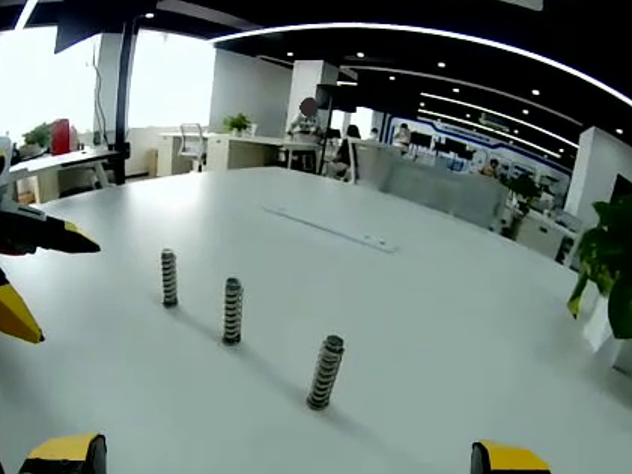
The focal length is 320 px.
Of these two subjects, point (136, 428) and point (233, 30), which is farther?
point (233, 30)

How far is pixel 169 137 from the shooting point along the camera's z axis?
4236 mm

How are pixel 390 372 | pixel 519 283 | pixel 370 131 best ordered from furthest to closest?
pixel 370 131 > pixel 519 283 > pixel 390 372

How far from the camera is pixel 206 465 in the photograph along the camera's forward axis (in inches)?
5.59

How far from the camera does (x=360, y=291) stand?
39.2 cm

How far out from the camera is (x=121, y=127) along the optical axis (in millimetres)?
930

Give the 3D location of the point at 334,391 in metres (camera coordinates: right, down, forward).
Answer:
(0.016, 0.117, 0.223)

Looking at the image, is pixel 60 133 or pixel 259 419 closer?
pixel 259 419

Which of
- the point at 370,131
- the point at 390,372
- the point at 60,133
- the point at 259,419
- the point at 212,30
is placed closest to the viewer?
the point at 259,419

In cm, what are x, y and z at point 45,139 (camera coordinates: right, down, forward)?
(-276.5, -121.8, 238.3)

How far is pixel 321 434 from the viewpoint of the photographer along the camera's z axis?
18.3 cm

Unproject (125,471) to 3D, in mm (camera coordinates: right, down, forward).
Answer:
(-107, 131, 121)

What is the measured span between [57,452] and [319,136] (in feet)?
14.249

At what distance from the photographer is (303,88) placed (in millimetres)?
5318

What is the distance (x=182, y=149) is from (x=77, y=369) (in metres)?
4.553

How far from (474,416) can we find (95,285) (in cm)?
40.8

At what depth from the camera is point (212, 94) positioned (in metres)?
4.841

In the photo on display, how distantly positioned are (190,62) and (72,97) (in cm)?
198.0

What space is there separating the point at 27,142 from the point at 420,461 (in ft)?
12.851

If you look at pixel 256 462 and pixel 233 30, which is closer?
pixel 256 462

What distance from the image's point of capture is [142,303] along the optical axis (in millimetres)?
284

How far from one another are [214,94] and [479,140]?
4770 millimetres

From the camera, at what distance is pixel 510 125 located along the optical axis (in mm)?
5045
